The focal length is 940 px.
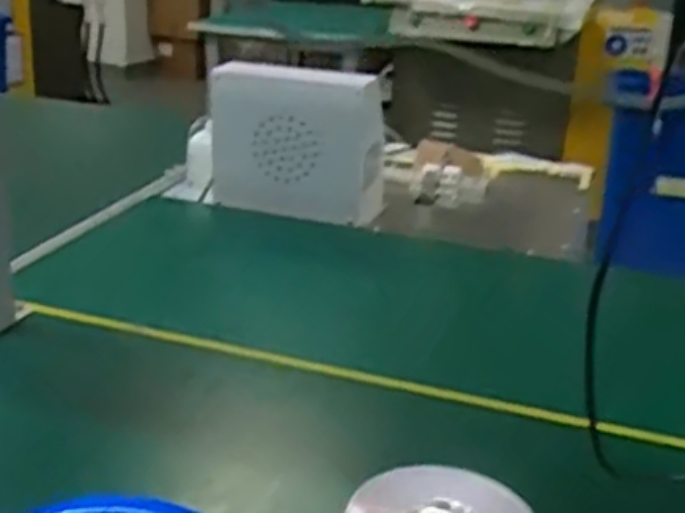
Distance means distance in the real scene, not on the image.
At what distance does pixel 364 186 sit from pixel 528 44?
1.689 meters

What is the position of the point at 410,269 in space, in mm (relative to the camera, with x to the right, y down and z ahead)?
(94, 19, 1307)

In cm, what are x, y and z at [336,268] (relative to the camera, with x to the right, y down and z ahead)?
(-0.9, 1.6, 127.7)

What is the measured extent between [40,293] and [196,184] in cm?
41.0

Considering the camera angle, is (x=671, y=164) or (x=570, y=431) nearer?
(x=570, y=431)

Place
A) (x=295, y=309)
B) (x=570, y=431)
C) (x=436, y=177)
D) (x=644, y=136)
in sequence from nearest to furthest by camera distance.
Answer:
(x=570, y=431), (x=295, y=309), (x=436, y=177), (x=644, y=136)

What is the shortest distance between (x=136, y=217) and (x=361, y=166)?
320mm

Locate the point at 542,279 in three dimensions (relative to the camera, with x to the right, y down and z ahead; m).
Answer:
(0.276, 0.032, 1.302)

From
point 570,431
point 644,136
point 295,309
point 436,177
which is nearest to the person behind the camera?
point 570,431

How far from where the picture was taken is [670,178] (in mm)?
2589

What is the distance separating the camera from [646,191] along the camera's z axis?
102.87 inches

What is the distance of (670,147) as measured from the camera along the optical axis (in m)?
2.563

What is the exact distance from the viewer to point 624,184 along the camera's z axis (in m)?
2.639

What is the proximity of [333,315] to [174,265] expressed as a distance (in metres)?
0.229

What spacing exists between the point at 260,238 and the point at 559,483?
0.572m

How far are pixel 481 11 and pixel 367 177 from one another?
1.700m

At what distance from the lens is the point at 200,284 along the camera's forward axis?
1223 mm

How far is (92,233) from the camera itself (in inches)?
48.60

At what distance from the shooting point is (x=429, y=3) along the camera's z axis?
286.8 centimetres

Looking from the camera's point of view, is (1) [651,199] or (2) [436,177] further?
(1) [651,199]

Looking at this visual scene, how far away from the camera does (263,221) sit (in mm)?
1230

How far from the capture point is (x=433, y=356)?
4.409ft
